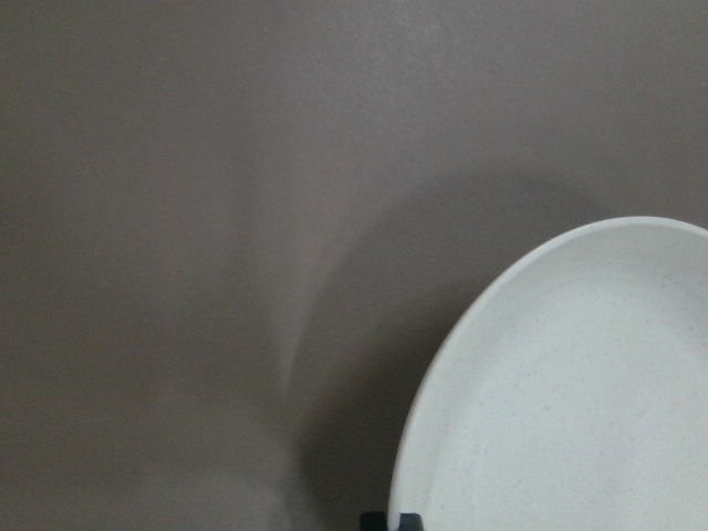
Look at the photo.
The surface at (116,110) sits 17.0 cm from the camera.
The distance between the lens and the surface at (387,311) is 20.1 cm.
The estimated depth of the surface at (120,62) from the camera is 17.1 cm.
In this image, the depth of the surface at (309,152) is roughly 19.1 cm.
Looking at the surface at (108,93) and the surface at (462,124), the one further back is the surface at (462,124).
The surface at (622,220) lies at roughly 18.1 cm from the camera.
